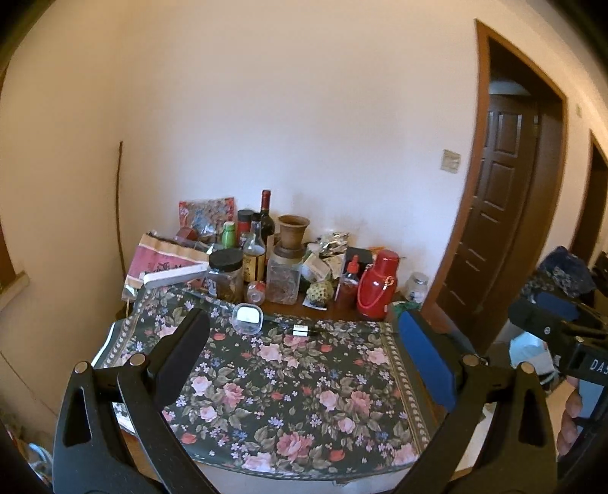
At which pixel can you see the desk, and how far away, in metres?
[342, 314], 0.643 metres

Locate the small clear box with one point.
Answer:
(248,318)

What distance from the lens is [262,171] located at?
0.804 meters

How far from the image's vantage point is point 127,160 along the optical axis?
0.760 metres

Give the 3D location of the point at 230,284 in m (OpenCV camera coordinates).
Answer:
(-0.197, 0.106, 0.596)

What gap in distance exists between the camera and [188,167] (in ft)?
2.596

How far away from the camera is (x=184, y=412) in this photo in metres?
0.307

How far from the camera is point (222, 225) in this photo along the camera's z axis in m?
0.842

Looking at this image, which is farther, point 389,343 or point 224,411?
point 389,343

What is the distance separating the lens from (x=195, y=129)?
0.730 meters

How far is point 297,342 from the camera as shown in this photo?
52.6cm

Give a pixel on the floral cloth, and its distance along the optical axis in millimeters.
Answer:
[289, 399], 381 millimeters

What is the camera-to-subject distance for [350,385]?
0.422 meters

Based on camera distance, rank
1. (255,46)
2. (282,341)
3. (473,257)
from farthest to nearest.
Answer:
(473,257) → (255,46) → (282,341)

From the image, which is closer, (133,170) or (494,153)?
(133,170)

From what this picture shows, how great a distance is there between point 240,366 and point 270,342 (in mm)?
100

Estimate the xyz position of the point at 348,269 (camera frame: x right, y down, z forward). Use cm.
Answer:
(11.9, 6.6, 62.7)

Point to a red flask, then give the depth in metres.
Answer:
(378, 285), 0.581 metres

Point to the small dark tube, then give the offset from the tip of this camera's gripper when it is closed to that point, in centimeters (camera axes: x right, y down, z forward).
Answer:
[304, 330], offset (0.0, 17.0, 40.8)

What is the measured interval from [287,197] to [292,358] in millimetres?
564

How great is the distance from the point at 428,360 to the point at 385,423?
15.83 inches

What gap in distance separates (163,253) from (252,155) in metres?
0.453
